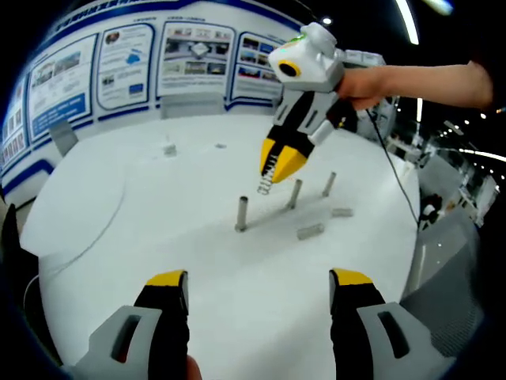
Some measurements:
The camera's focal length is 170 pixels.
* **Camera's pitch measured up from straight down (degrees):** 56
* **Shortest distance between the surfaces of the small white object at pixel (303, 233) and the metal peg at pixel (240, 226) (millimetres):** 78
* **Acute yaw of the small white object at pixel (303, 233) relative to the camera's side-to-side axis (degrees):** 19
